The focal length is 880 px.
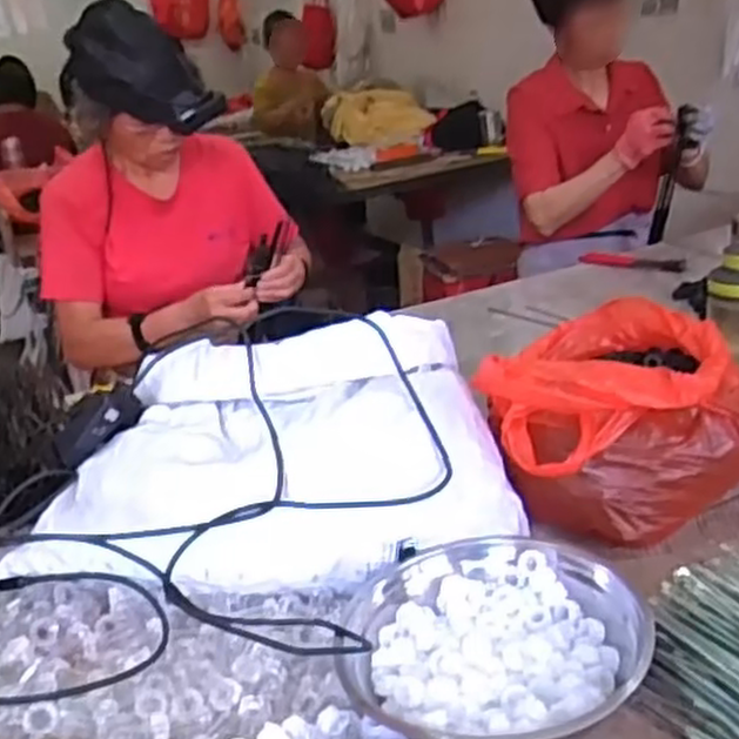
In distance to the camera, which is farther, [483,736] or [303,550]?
[303,550]

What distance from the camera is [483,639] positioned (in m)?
0.66

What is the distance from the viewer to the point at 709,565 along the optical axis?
694mm

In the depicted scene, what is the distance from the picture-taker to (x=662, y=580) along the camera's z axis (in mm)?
688

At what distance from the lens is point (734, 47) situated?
2339mm

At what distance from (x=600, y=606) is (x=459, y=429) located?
20.3cm

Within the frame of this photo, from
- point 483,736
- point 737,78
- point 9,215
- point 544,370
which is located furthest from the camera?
point 9,215

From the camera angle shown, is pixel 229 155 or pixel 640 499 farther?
pixel 229 155

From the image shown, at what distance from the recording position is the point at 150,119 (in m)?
1.53

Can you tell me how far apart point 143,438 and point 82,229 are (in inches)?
34.33

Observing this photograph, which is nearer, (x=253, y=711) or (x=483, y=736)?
(x=483, y=736)

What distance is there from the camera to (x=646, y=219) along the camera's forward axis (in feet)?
6.77

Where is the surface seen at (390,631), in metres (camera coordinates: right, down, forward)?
(0.017, 0.205, 0.686)

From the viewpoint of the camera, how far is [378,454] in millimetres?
756

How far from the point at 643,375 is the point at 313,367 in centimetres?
31.0

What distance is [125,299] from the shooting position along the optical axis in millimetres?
1626

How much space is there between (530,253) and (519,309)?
2.239 feet

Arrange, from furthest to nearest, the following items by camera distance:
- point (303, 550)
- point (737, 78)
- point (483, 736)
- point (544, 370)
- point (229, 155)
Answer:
point (737, 78) → point (229, 155) → point (544, 370) → point (303, 550) → point (483, 736)

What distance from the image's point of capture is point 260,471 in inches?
29.14

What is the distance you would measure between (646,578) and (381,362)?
31.0 centimetres

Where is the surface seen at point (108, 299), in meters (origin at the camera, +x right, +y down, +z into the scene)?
(-0.474, -0.128, 1.620)

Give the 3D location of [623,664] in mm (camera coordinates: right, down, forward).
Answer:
(183, 212, 626)

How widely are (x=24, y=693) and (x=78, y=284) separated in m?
1.02
